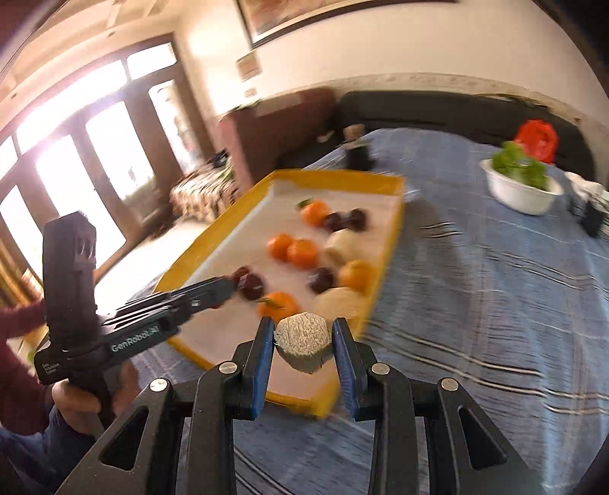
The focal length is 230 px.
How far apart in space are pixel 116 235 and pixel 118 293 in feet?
3.030

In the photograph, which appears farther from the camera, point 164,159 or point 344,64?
point 164,159

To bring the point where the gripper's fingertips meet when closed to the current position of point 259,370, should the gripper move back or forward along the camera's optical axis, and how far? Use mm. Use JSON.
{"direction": "back", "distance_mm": 48}

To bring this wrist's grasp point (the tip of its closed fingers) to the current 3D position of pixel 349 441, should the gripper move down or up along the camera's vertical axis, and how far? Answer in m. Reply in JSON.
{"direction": "down", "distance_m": 0.091}

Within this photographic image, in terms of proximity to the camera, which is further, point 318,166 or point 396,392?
point 318,166

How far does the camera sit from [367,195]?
345mm

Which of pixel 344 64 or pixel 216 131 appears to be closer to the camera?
pixel 344 64

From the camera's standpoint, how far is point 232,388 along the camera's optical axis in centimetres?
7.1

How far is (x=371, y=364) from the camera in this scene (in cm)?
8.3

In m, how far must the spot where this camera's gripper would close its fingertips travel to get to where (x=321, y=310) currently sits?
0.059

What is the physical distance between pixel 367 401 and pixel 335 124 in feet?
6.041

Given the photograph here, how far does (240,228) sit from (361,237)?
18.7 cm

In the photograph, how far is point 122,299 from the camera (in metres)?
1.675

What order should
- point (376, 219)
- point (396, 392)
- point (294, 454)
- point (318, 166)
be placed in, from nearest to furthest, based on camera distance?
point (396, 392), point (294, 454), point (376, 219), point (318, 166)

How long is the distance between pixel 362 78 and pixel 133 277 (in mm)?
2690

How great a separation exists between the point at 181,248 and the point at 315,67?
2022mm

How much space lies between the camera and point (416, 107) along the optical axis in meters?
1.109

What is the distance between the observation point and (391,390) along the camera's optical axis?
0.213 ft

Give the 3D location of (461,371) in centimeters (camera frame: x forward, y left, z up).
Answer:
(14.0, -13.0, -8.7)

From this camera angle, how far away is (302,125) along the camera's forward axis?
1.415 m

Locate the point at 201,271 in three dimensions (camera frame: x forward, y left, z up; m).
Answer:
(0.305, 0.138, -0.012)

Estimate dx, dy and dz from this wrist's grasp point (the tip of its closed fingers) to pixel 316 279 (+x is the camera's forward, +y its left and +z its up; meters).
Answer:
(0.098, -0.014, 0.020)

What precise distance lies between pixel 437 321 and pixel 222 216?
1.002ft

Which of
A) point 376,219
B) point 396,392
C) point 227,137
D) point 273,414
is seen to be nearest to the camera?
point 396,392

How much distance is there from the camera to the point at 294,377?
179mm

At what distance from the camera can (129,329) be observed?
105 millimetres

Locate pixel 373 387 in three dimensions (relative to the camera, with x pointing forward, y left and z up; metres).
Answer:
(0.072, -0.026, -0.044)
